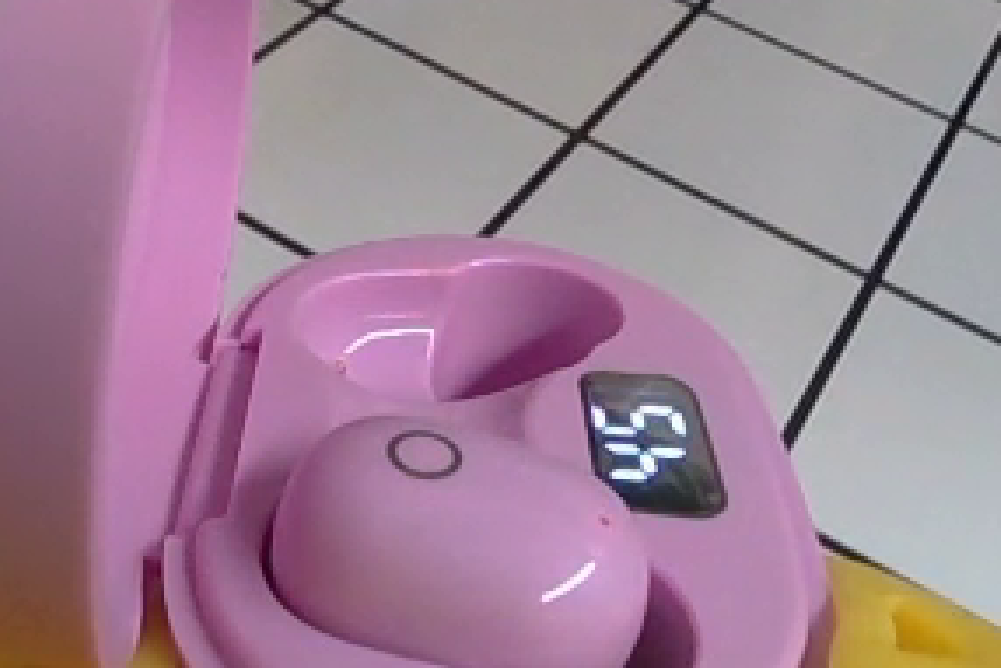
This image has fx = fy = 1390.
Is the small display at a larger or smaller distance from the camera than the pink charging case @ (x=54, y=389)? Say farther or closer.
Answer:
farther
which direction does the pink charging case @ (x=54, y=389) need to be dragged to reach the small display, right or left?
Answer:
right
How should the earbud @ (x=456, y=547) be displaced, using the camera's left/right, up/down and forward/back directions, so that it sits where the small display @ (x=645, y=421) is?
Answer:
right by 13 mm / up by 2 mm / forward by 21 mm
The direction from the earbud to the pink charging case @ (x=54, y=389) in the image: down or up?
Answer:
up
